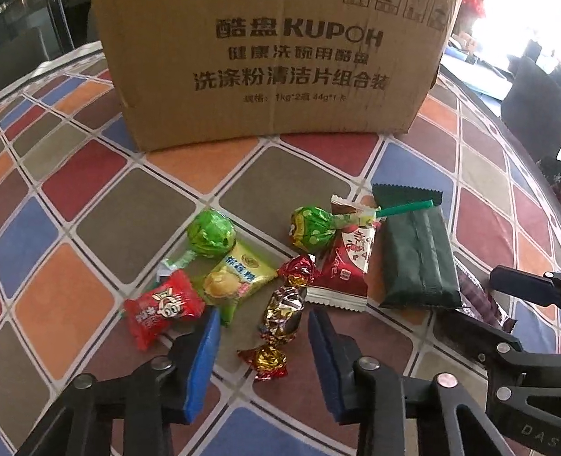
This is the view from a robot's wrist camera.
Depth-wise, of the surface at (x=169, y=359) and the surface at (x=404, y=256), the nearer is the surface at (x=169, y=359).
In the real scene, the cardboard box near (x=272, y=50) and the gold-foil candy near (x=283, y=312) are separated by 0.141 m, point to point.
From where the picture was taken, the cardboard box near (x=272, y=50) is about 0.133 m away.
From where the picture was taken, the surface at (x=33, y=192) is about 0.159 m away.
